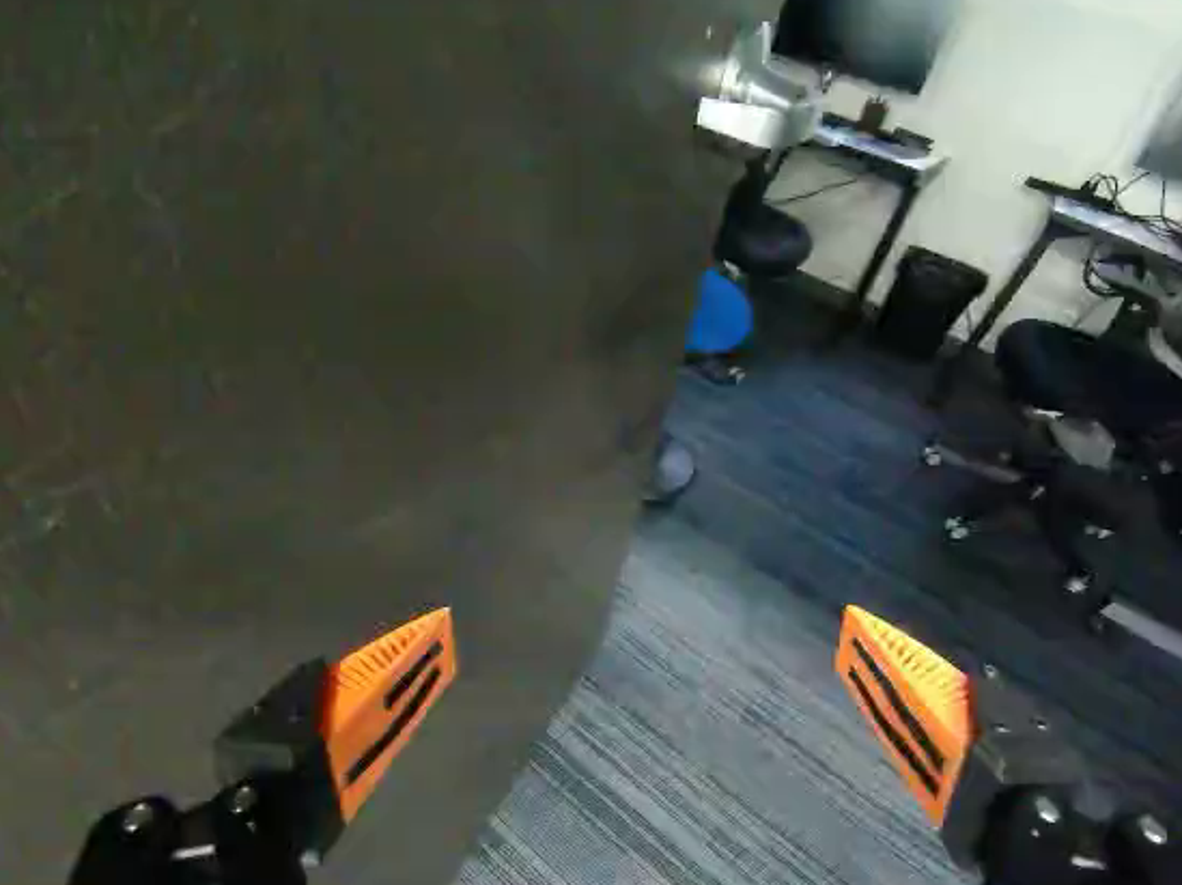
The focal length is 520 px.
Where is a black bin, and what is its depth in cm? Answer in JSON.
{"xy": [929, 304], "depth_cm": 230.8}
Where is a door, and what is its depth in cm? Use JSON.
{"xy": [315, 291], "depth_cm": 16.4}
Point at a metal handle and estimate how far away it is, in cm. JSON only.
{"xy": [765, 87], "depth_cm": 34.9}
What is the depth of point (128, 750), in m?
0.18
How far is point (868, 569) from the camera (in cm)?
146.8
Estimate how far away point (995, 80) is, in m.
1.95
